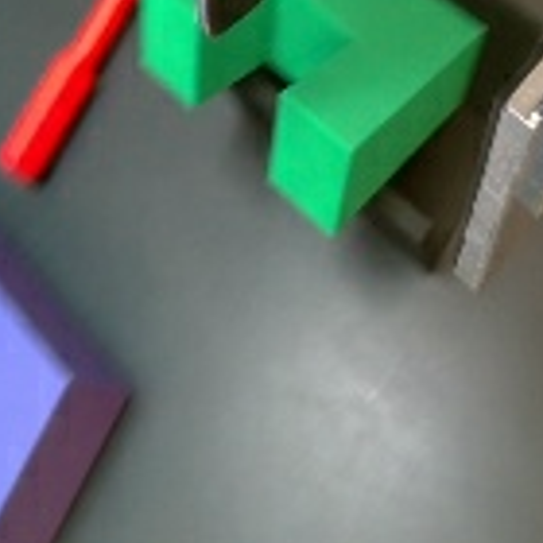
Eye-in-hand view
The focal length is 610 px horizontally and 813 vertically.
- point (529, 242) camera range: 10.3 inches
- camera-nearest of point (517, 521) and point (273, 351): Point (517, 521)
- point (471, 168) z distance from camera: 10.5 inches
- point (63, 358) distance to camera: 10.7 inches
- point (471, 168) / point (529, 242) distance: 1.4 inches
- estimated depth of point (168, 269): 12.3 inches
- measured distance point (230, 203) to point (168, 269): 1.6 inches
